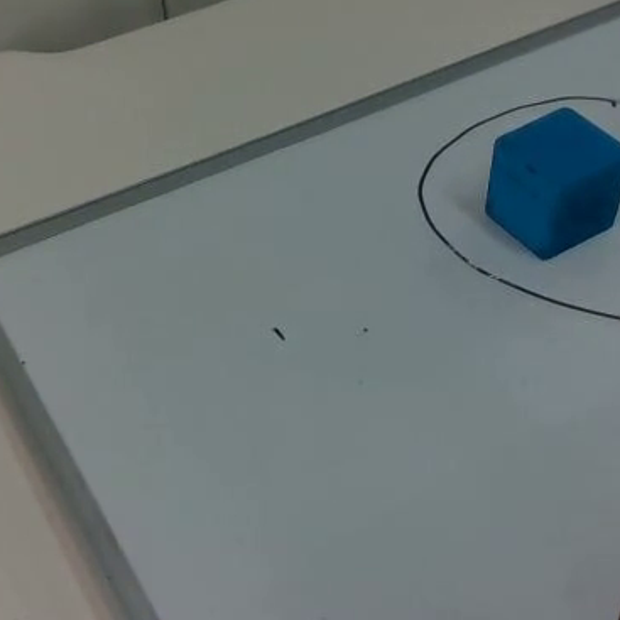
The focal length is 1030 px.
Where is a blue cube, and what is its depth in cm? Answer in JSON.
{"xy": [561, 169], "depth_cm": 51.8}
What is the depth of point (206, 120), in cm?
65.5
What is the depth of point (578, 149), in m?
0.528
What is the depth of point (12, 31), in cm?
73.1
